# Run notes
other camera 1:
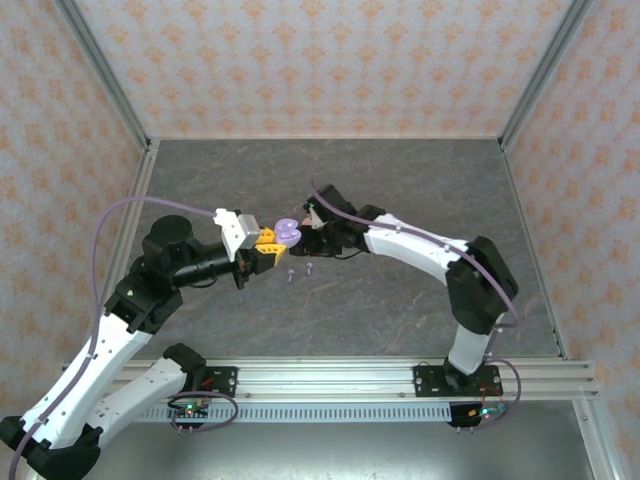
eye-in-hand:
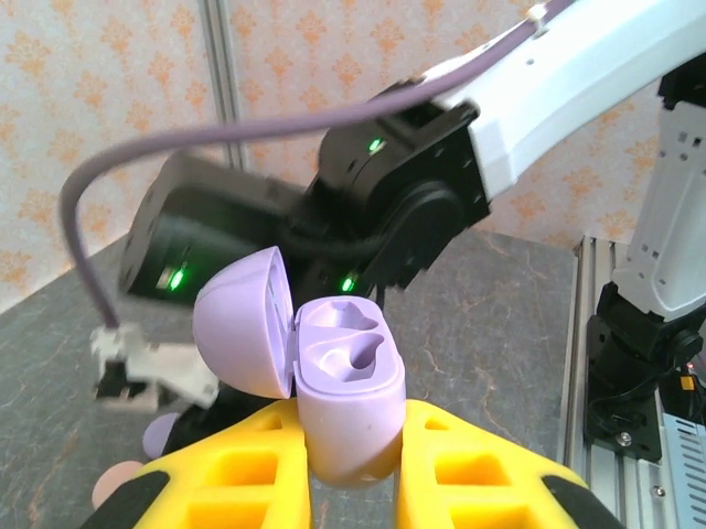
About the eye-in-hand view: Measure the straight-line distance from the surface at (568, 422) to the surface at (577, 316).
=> 17.9 centimeters
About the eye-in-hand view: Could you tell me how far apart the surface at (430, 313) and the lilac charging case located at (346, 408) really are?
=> 53.8 centimeters
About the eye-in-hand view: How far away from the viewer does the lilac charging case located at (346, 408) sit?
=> 7.0 centimeters
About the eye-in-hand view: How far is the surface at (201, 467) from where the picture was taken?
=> 6.4 centimeters
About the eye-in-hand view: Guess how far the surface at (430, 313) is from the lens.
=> 59.4 centimeters
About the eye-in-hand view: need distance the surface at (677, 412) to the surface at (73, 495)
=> 63.1 centimeters
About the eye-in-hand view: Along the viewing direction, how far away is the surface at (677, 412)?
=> 48.1 centimeters
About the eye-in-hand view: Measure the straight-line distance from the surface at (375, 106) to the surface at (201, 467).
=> 15.9 centimeters
